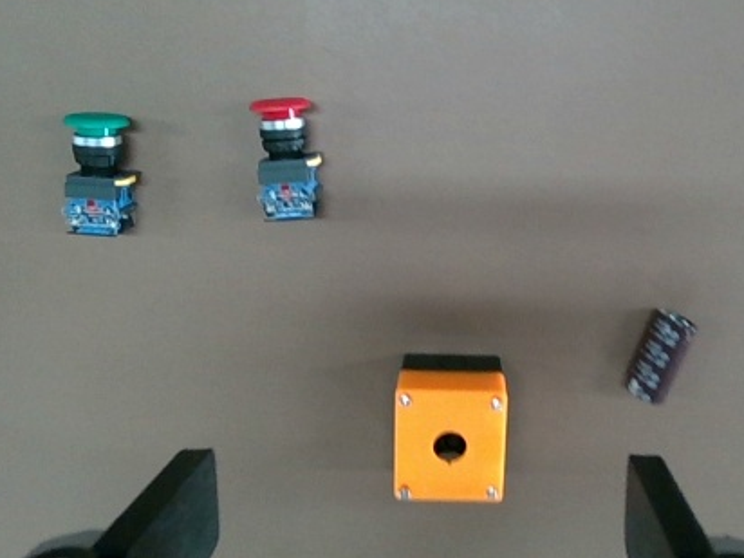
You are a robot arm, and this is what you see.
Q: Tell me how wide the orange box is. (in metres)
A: 0.070 m.
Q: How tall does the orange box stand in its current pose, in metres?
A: 0.064 m.
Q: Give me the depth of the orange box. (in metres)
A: 0.449 m.
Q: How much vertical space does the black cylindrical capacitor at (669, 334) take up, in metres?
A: 0.029 m.
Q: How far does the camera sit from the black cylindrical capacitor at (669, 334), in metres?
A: 0.484 m.
